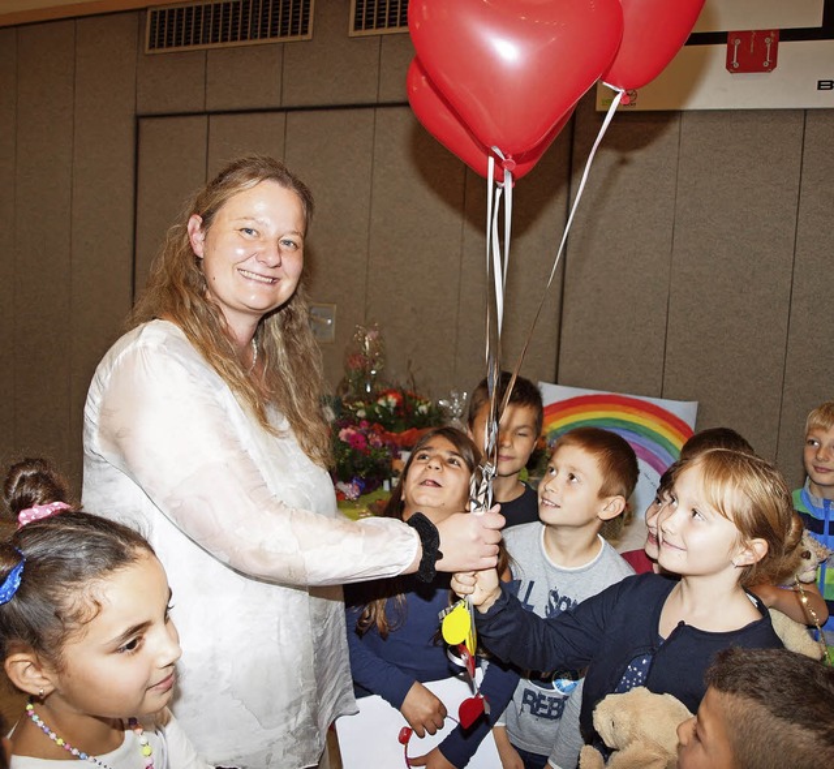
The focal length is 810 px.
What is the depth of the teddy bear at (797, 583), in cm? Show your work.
Edge pixels: (804, 531), (812, 656)
Real span: about 22.9 cm
Apparent span = sqrt((812 - 804)^2 + (656 - 531)^2) = 125 px
Depth = focal length * real span / apparent span = 810 * 22.9 / 125 = 148.4 cm
